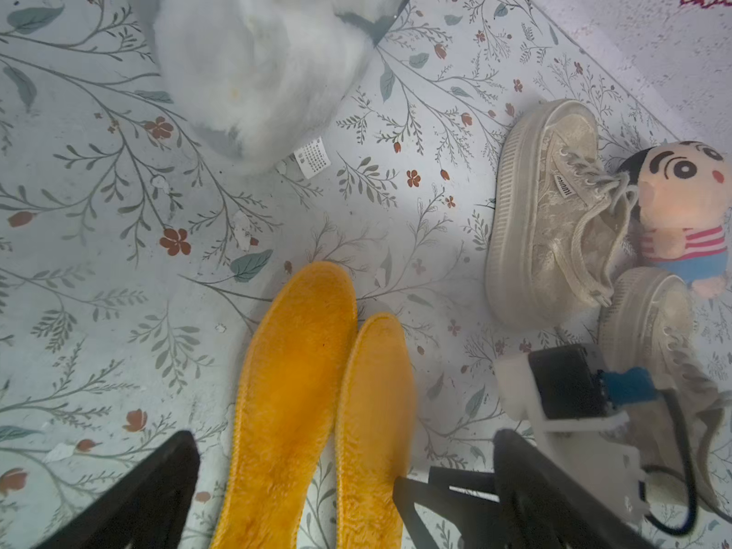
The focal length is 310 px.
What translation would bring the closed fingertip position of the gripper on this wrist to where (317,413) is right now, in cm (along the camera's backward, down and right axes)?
(-10.5, 3.5, -2.8)

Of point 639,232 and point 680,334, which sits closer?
point 680,334

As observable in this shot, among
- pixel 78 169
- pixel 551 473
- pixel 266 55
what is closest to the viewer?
pixel 551 473

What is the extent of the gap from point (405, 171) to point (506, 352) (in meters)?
0.19

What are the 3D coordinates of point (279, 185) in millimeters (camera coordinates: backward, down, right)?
(-227, -62, -66)

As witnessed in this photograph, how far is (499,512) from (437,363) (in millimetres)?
101

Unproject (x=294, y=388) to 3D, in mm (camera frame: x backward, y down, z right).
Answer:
(-198, 69, -47)

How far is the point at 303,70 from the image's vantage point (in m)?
0.15

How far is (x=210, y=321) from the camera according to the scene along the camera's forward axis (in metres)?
0.20

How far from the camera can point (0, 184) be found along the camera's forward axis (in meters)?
0.16

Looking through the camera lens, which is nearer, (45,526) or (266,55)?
(266,55)

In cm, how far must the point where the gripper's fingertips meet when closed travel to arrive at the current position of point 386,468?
14.5

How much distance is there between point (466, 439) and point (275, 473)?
16.1 cm

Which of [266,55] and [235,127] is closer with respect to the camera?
[266,55]

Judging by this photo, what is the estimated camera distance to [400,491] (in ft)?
0.69

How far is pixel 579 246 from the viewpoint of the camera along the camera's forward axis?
25.8cm

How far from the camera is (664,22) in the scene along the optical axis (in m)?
0.44

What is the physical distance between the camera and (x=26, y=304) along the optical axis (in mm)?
159

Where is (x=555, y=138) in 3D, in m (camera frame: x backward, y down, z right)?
(-0.313, -0.127, 0.188)

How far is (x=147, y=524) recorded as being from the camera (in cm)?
7.1

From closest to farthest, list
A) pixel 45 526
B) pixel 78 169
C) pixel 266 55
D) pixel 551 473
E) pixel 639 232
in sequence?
pixel 551 473 < pixel 266 55 < pixel 45 526 < pixel 78 169 < pixel 639 232

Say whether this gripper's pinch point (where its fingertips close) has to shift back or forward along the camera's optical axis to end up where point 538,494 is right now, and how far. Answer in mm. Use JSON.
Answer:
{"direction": "back", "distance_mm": 18}

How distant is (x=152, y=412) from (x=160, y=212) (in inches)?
4.51

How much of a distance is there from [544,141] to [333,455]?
328 mm

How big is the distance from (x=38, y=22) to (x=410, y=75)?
0.901ft

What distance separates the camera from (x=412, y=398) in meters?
0.24

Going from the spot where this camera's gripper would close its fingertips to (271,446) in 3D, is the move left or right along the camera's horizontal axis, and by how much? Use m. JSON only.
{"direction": "left", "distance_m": 0.054}
